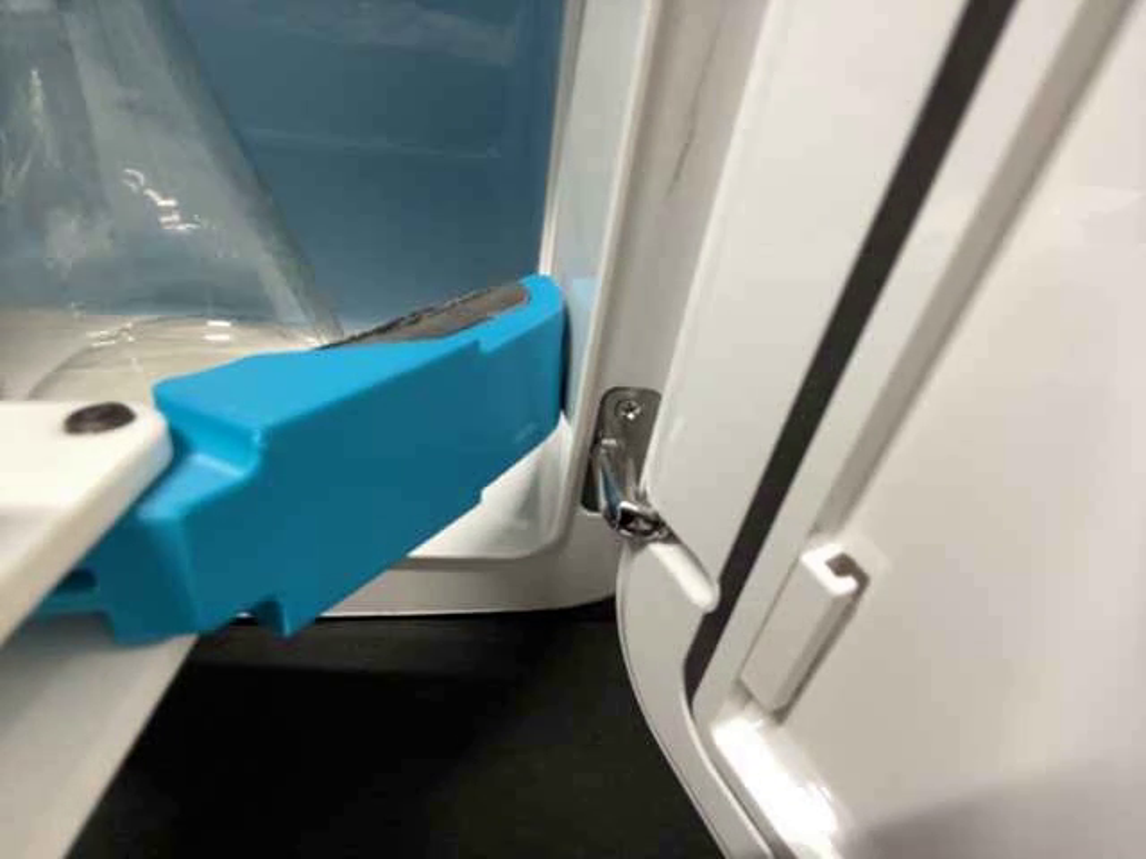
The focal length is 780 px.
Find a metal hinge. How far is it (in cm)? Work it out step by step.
Pixel: (627, 416)
Endpoints: (621, 388), (631, 538)
Size in the image = √((631 − 621)² + (538 − 388)²) = 150 px
True size ≈ 2.9 cm
Distance = focal length × true size ÷ size in the image = 780 × 2.9 ÷ 150 = 15.1 cm
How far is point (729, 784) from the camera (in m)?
0.146
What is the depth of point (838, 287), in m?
0.097
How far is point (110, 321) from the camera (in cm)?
22.7
